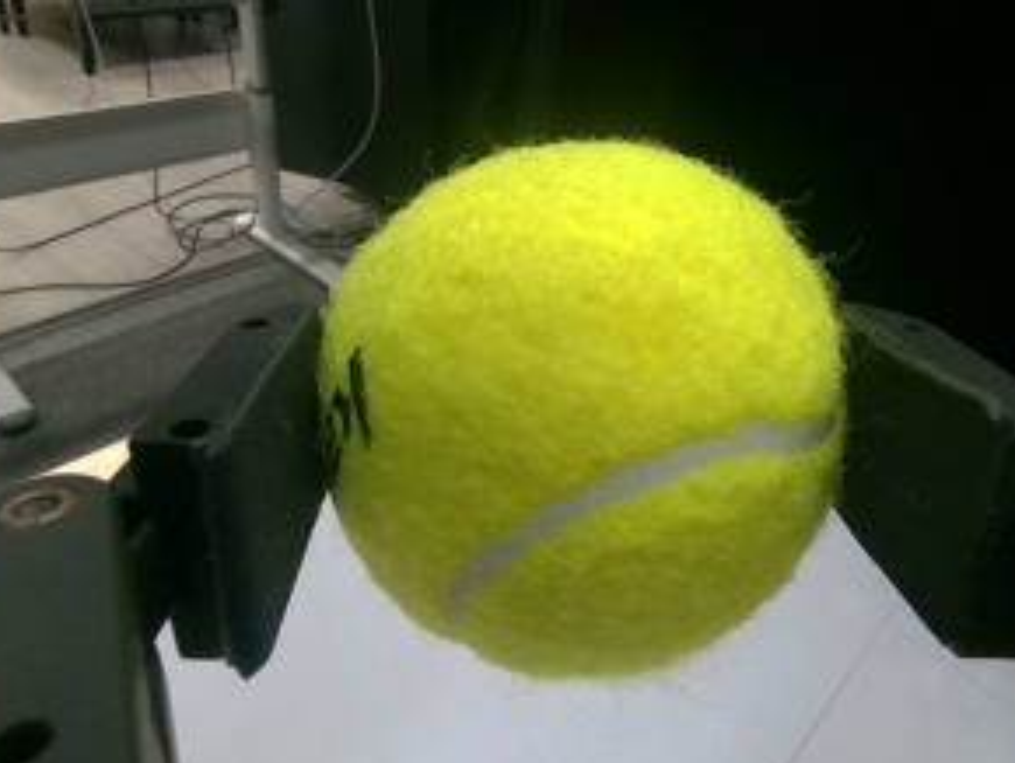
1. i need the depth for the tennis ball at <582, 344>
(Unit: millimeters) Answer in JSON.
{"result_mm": 77}
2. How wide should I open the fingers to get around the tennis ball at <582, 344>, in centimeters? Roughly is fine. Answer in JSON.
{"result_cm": 6}
